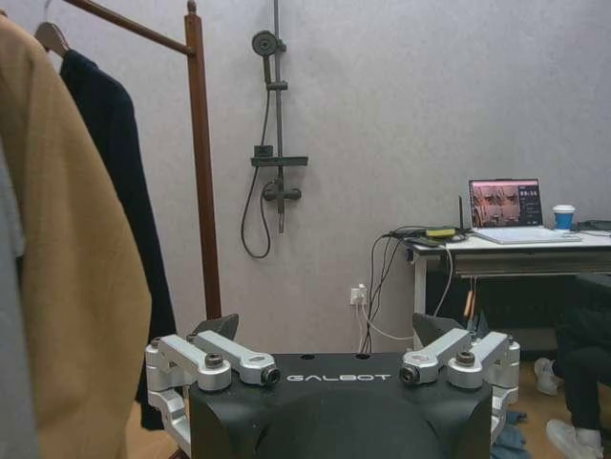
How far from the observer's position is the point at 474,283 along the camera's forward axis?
3.996ft

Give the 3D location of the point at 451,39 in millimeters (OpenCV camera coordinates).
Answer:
(694, -854, 1491)

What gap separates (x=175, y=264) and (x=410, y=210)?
1.16 meters

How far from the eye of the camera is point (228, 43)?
1.51 meters

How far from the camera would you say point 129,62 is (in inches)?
60.10

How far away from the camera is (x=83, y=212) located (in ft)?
1.41

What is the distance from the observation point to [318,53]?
150.7 centimetres

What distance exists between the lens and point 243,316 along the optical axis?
1.65 meters

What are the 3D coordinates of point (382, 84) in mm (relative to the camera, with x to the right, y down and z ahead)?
(389, -660, 1519)

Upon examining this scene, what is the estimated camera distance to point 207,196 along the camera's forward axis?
3.176 ft

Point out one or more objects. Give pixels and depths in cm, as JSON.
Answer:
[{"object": "red-brown post", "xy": [201, 163], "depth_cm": 94.2}]

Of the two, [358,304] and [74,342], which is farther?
[358,304]

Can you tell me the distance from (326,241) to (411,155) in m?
0.56

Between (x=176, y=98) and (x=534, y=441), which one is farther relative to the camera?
(x=176, y=98)

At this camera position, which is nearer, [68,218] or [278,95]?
[68,218]

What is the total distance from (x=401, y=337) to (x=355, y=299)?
0.30 meters

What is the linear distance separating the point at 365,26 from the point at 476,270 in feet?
3.77

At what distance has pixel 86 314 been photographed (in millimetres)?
433
